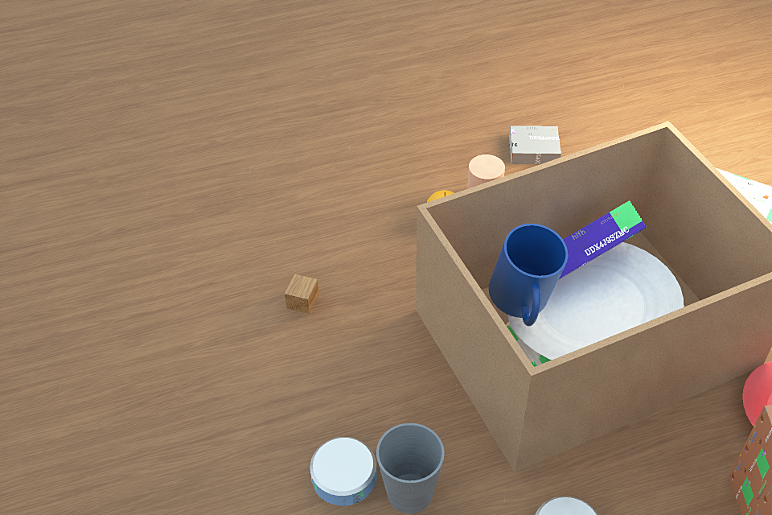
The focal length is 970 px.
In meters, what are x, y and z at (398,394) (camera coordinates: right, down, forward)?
(0.017, 0.191, 1.349)

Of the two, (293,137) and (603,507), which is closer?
(603,507)

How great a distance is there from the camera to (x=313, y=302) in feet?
4.766

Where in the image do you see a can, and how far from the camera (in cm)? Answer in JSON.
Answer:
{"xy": [343, 471], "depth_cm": 123.2}

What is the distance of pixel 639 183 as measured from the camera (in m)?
1.452

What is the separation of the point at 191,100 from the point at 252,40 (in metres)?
0.205

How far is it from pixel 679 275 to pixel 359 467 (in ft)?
1.935

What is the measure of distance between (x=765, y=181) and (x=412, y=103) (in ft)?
2.045

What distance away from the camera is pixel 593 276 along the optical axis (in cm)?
138.4

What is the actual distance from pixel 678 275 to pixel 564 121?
1.277 feet

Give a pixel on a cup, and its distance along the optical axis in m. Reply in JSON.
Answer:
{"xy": [410, 462], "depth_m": 1.246}

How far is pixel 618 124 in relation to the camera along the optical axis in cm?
172.1

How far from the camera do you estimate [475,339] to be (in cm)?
124.0

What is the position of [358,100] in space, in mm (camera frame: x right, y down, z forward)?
(-51, -288, 1777)

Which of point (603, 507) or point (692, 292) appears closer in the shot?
point (603, 507)

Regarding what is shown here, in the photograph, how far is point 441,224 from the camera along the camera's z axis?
1318mm

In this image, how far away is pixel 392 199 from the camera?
1.605 m

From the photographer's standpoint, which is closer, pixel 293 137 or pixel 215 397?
pixel 215 397

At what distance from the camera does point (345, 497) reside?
1217 mm
